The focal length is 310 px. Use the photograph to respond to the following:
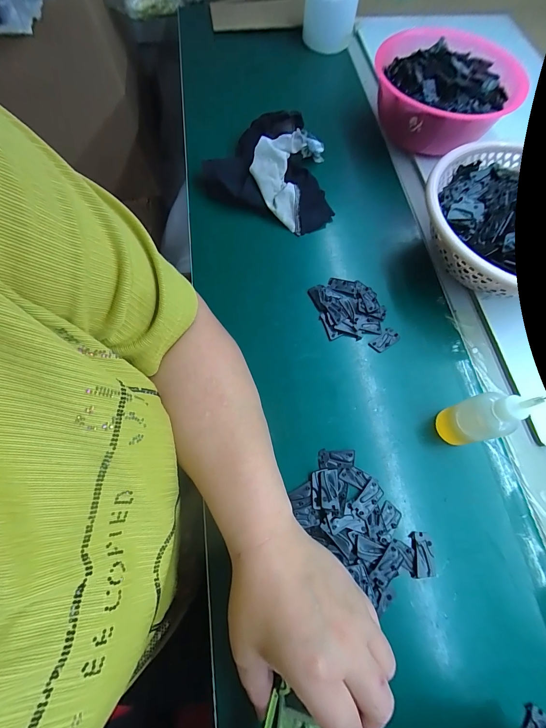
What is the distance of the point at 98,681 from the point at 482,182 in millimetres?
526

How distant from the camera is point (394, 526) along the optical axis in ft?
0.922

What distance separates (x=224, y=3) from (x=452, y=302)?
74.8cm

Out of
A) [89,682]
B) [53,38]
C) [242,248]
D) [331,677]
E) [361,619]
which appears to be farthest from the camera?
[53,38]

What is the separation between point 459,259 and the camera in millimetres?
314

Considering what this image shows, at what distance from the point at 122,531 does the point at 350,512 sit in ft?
0.627

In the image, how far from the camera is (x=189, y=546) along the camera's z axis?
31.8 centimetres

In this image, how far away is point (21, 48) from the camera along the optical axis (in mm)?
547

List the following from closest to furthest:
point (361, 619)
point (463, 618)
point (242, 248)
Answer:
point (361, 619) < point (463, 618) < point (242, 248)

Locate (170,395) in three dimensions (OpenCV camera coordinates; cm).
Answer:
(-8.3, 2.5, 25.0)

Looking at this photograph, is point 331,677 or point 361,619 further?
point 361,619

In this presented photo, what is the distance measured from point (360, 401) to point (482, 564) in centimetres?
17.5

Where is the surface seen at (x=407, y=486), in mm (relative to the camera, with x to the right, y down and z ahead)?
(128, 117, 297)

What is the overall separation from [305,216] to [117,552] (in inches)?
15.35

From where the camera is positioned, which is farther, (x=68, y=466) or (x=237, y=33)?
(x=237, y=33)

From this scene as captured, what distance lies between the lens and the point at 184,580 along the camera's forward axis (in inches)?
12.44

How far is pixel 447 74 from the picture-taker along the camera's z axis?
0.377 m

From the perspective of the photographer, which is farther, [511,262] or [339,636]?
[511,262]

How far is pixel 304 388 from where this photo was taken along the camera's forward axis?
332mm

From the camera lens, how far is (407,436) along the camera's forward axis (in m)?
0.316

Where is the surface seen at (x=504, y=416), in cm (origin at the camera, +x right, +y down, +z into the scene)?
(18.1, 4.1, 24.4)

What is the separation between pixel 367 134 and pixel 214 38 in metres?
0.393

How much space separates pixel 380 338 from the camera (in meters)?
0.350
